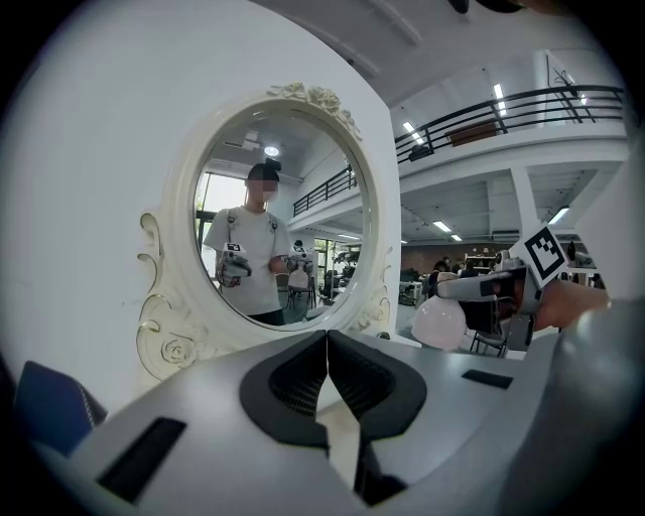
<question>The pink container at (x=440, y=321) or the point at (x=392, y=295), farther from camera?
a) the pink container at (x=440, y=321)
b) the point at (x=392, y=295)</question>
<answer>b</answer>
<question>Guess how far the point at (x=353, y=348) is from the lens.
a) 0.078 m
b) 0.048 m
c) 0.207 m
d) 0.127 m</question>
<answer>a</answer>
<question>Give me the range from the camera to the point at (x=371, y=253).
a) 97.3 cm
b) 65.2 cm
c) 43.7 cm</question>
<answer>c</answer>
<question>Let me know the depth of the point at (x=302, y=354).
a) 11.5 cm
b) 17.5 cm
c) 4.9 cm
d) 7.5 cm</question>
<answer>d</answer>
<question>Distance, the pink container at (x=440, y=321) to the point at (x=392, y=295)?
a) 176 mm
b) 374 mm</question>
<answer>b</answer>
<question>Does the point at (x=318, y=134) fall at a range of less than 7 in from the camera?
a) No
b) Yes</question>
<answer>a</answer>
